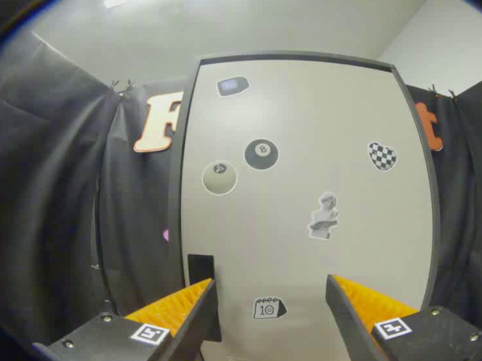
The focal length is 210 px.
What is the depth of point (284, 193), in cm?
24.4
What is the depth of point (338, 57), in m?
0.282
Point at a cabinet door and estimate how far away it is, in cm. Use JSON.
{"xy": [306, 214], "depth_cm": 24.1}
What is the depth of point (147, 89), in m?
0.713
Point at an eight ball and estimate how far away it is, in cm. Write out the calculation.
Position in the image: (261, 154)
Opposite edges: (244, 154), (278, 154)
Size in the image = 278 - 244 = 34 px
Real size ≈ 4.1 cm
Distance from the camera = focal length × real size / size in the image = 210 × 4.1 / 34 = 25.3 cm
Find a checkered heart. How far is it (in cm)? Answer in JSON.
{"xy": [382, 156], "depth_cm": 25.2}
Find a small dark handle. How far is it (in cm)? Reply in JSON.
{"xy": [200, 269], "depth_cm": 21.0}
